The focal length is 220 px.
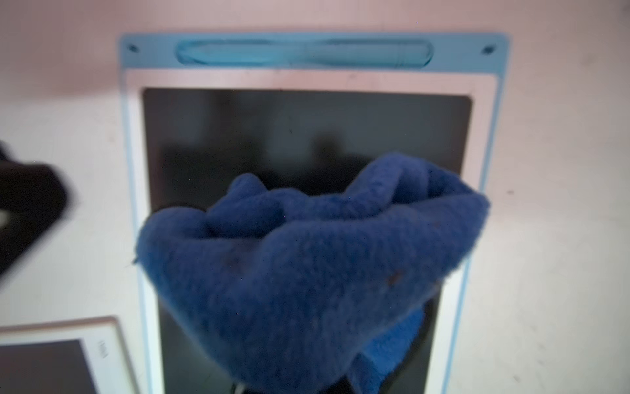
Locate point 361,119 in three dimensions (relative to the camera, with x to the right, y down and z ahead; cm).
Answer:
(2.7, -3.8, 11.6)

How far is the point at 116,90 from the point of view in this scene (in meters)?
0.128

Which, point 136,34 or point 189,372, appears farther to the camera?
point 189,372

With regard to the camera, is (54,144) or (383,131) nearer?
(383,131)

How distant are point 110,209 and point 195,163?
0.220 feet

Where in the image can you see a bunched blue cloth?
(306,259)

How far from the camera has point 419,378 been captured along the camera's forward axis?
138 mm

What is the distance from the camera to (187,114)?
12.5 centimetres

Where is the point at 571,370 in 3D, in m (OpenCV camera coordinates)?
(0.150, 0.092, 0.126)

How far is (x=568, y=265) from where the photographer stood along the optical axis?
117mm

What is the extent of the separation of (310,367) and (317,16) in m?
0.137

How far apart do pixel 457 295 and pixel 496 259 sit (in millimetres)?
28

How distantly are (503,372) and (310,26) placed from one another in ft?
0.697

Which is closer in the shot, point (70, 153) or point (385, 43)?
point (385, 43)

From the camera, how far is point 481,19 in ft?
0.342

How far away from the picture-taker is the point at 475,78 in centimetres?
10.8

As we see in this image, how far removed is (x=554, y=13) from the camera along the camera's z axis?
3.99 inches

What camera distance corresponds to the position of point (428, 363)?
136 millimetres
